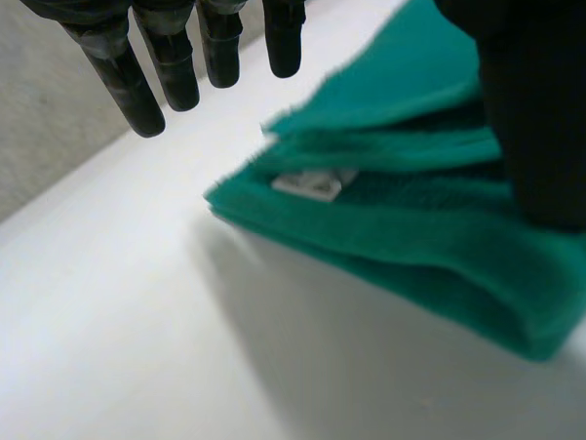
Question: what depth is pixel x=31, y=164 at
Answer: 57.3 centimetres

Question: what depth is pixel x=248, y=12 at
Answer: 64.0 centimetres

Question: what depth is pixel x=126, y=143 at
Answer: 55.1 centimetres

Question: what depth is pixel x=51, y=123 at
Answer: 56.7 centimetres

Question: what depth is pixel x=211, y=124 at
Answer: 42.9 centimetres

